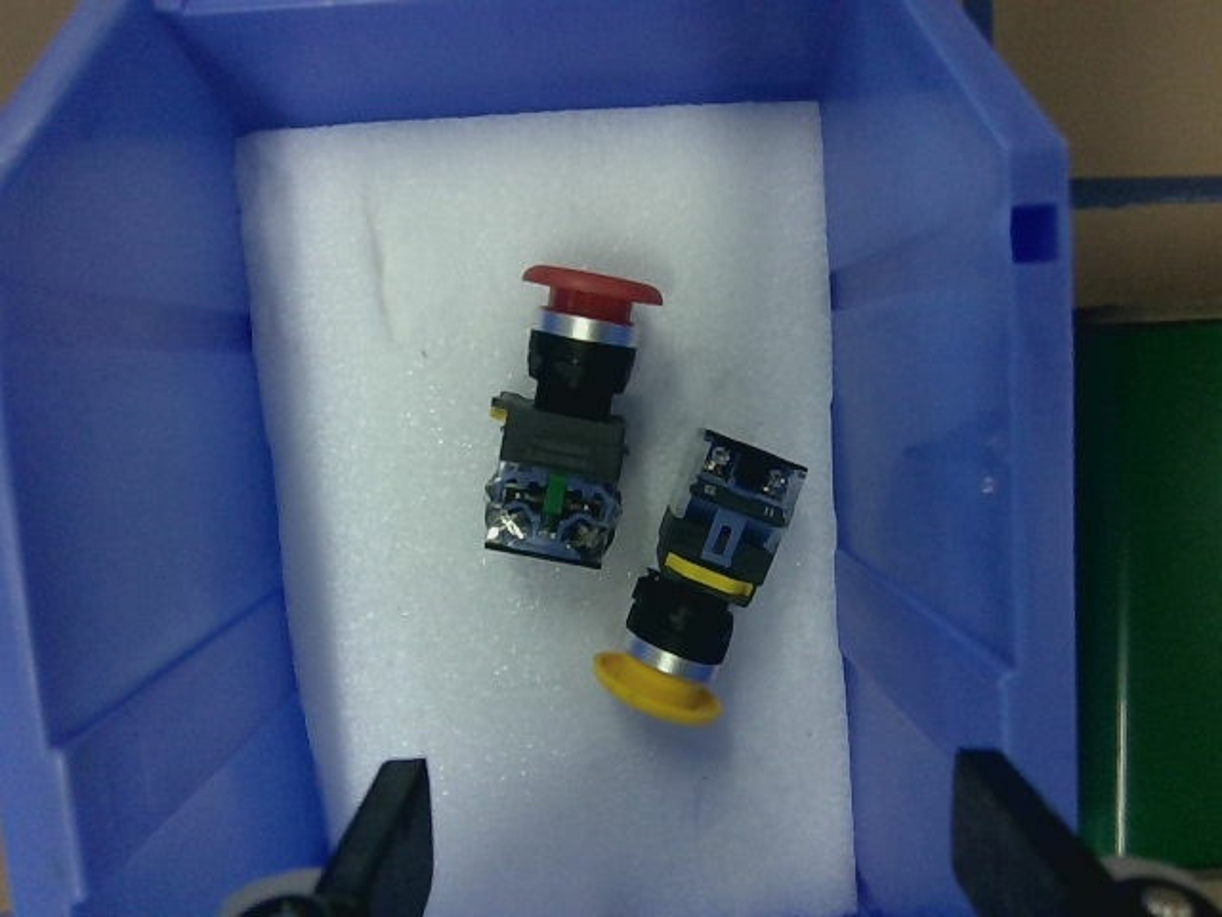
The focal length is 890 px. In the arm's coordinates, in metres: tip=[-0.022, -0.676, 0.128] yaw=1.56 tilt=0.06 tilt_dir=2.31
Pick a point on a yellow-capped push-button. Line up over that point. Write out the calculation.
Yellow-capped push-button: at (701, 575)
Going straight down, the gripper lands at: (650, 650)
Offset right in the image ≈ 0.014 m
Offset up in the image ≈ 0.021 m
Image right, in the arm's axes = (cos(yaw), sin(yaw)) = (cos(1.56), sin(1.56)) = (0.011, 1.000)
Image up, in the arm's axes = (-sin(yaw), cos(yaw)) = (-1.000, 0.011)
Move = offset right · image right + offset up · image up = 0.014 · (0.011, 1.000) + 0.021 · (-1.000, 0.011) = (-0.021, 0.014) m
New position = tip + move = (-0.022, -0.676) + (-0.021, 0.014) = (-0.043, -0.662) m
Length of the move = √((-0.021)² + 0.014²) = 0.025 m
Lined up already (within 0.02 m)? 0.025 ≥ 0.02, so no
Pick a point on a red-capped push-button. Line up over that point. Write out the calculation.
Red-capped push-button: at (564, 430)
Going straight down, the gripper lands at: (650, 650)
Offset right in the image ≈ -0.022 m
Offset up in the image ≈ 0.061 m
Image right, in the arm's axes = (cos(yaw), sin(yaw)) = (cos(1.56), sin(1.56)) = (0.011, 1.000)
Image up, in the arm's axes = (-sin(yaw), cos(yaw)) = (-1.000, 0.011)
Move = offset right · image right + offset up · image up = -0.022 · (0.011, 1.000) + 0.061 · (-1.000, 0.011) = (-0.061, -0.021) m
New position = tip + move = (-0.022, -0.676) + (-0.061, -0.021) = (-0.083, -0.697) m
Length of the move = √((-0.061)² + (-0.021)²) = 0.065 m
Lined up already (within 0.02 m)? 0.065 ≥ 0.02, so no
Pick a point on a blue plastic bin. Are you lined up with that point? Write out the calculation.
Blue plastic bin: at (132, 478)
Going straight down, the gripper lands at: (650, 650)
Offset right in the image ≈ -0.117 m
Offset up in the image ≈ 0.053 m
Image right, in the arm's axes = (cos(yaw), sin(yaw)) = (cos(1.56), sin(1.56)) = (0.011, 1.000)
Image up, in the arm's axes = (-sin(yaw), cos(yaw)) = (-1.000, 0.011)
Move = offset right · image right + offset up · image up = -0.117 · (0.011, 1.000) + 0.053 · (-1.000, 0.011) = (-0.054, -0.116) m
New position = tip + move = (-0.022, -0.676) + (-0.054, -0.116) = (-0.076, -0.792) m
Length of the move = √((-0.054)² + (-0.116)²) = 0.128 m
Lined up (within 0.02 m)? 0.128 ≥ 0.02, so no
